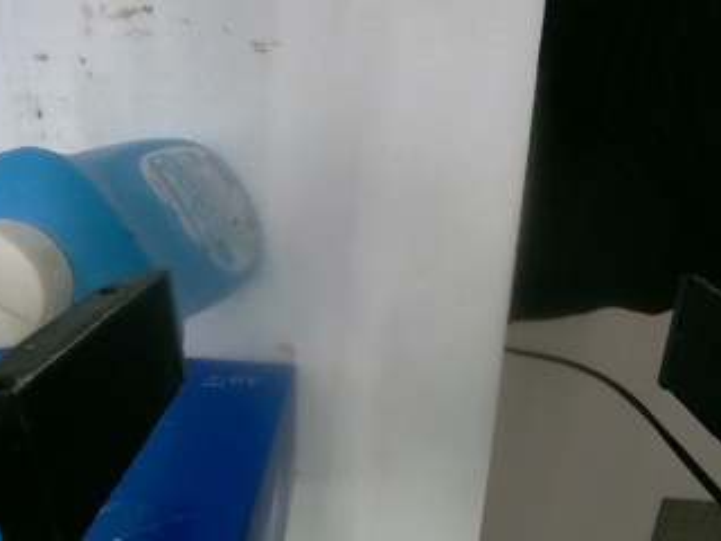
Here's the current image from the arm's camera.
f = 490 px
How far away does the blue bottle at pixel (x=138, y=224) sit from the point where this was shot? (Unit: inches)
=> Approx. 6.4 in
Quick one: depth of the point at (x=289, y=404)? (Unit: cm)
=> Approx. 30.3 cm
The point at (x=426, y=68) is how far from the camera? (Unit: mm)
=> Approx. 283 mm
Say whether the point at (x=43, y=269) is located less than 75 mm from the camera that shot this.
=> No
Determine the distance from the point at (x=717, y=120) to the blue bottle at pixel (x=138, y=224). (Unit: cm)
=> Approx. 36.9 cm
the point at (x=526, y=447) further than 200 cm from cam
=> No
